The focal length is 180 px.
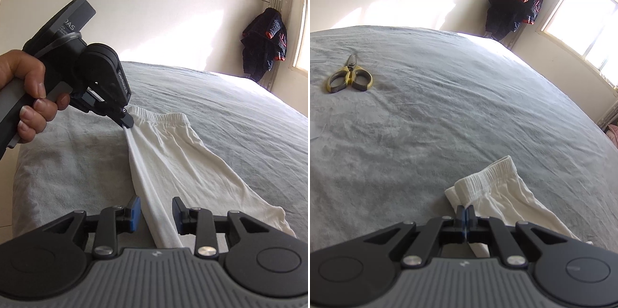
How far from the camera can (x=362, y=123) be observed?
0.222m

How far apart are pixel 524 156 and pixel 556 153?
0.144m

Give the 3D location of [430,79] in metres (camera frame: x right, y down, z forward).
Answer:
(-0.078, -0.174, 0.384)

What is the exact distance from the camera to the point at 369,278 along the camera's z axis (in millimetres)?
44

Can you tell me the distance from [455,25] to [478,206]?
2.142 metres

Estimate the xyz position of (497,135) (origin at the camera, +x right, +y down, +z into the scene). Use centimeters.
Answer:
(6.5, -3.7, 33.7)

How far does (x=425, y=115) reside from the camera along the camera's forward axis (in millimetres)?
286

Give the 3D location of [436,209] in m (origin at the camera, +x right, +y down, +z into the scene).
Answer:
(-0.030, 0.060, 0.185)

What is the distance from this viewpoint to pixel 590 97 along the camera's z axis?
6.155 feet

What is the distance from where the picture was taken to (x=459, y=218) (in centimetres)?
10.9

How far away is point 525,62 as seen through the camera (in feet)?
7.183

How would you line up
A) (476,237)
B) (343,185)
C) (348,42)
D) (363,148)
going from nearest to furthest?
(476,237) → (343,185) → (363,148) → (348,42)

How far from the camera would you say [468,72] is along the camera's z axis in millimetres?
518

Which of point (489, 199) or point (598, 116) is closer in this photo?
point (489, 199)

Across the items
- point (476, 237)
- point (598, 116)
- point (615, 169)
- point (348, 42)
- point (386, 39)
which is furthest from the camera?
point (598, 116)

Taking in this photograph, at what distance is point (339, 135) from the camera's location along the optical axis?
0.190 meters

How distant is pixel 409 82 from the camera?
0.341 metres

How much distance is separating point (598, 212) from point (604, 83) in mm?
2358

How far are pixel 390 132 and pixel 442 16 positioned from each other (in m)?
1.878

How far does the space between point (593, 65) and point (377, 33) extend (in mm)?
2611

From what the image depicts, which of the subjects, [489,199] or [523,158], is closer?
[489,199]

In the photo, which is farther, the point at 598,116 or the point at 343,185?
the point at 598,116

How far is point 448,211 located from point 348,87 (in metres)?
0.284
